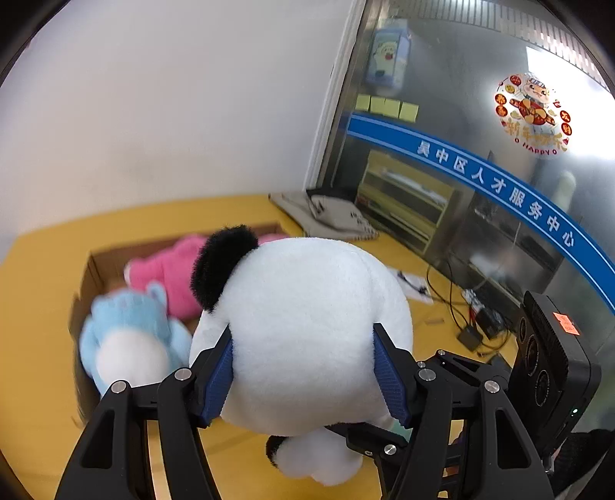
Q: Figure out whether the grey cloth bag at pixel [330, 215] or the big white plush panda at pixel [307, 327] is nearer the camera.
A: The big white plush panda
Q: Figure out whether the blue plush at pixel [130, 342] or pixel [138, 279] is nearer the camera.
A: The blue plush at pixel [130, 342]
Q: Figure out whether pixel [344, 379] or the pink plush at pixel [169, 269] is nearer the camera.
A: Pixel [344, 379]
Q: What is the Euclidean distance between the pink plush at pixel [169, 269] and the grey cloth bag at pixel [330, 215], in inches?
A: 22.3 inches
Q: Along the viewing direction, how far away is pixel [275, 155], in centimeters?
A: 93.5 centimeters
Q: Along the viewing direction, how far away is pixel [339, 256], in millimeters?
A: 117 millimeters
